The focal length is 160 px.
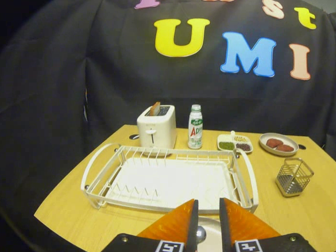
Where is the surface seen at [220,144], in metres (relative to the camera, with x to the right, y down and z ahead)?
(0.217, 0.088, 0.629)

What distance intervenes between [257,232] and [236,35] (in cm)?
103.1

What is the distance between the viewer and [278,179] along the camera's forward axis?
346mm

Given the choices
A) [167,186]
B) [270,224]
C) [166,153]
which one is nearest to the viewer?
[270,224]

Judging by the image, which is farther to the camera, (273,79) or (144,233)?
(273,79)

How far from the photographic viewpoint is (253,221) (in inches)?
3.06

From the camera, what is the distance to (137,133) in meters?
0.812

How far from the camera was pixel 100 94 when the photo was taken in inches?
37.54

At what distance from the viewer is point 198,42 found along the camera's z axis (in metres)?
0.795

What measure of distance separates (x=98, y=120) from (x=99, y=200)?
2.519 feet

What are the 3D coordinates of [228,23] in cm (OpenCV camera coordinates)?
(30.1, -73.1, 72.0)

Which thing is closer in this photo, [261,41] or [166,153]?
[166,153]

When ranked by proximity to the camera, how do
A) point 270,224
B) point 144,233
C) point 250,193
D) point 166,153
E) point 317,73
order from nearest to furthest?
1. point 144,233
2. point 270,224
3. point 250,193
4. point 166,153
5. point 317,73

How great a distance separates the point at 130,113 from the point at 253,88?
0.772 meters

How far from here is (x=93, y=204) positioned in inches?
12.82

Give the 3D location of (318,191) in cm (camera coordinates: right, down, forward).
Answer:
(42.7, 22.1, 26.2)

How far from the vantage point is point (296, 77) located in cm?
72.8

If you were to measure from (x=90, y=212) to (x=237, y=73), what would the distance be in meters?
0.990

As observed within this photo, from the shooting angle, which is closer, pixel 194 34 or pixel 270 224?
pixel 270 224

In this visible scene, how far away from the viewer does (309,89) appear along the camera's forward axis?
0.718 m

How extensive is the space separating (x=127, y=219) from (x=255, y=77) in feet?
3.224

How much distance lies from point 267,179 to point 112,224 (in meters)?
0.465

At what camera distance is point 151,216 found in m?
0.314
